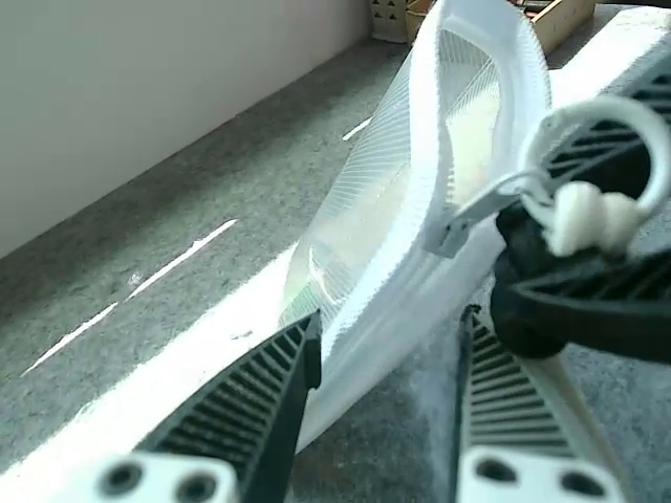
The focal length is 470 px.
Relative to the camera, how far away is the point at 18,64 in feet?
1.283

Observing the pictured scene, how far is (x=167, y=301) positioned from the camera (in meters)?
0.352

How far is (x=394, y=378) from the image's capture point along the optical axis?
267 millimetres

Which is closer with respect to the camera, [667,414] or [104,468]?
[104,468]

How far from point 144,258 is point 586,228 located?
37.7cm

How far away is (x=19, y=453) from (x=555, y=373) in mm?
316

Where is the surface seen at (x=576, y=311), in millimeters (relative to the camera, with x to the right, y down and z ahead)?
(39, 10, 77)

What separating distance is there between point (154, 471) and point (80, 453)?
0.249 metres

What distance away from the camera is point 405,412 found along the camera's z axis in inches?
9.94

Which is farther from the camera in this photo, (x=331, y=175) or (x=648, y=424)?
(x=331, y=175)

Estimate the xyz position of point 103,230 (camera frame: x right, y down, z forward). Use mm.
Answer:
(-215, -20, 438)

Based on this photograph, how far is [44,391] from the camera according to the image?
314 millimetres

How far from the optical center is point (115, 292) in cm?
37.1

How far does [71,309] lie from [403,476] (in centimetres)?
28.1

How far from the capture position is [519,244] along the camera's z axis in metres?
0.088

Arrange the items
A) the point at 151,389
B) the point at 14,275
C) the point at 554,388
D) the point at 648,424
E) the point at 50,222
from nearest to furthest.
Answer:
1. the point at 554,388
2. the point at 648,424
3. the point at 151,389
4. the point at 14,275
5. the point at 50,222

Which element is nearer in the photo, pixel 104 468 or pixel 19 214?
pixel 104 468

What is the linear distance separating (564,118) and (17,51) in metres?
0.451

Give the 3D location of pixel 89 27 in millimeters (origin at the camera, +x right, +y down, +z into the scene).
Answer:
(-217, -196, 416)

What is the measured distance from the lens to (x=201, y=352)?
12.22 inches

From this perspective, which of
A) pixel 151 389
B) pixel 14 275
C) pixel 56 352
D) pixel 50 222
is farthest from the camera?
pixel 50 222

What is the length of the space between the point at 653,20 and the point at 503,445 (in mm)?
613

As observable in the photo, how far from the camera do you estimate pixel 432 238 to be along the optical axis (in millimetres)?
103
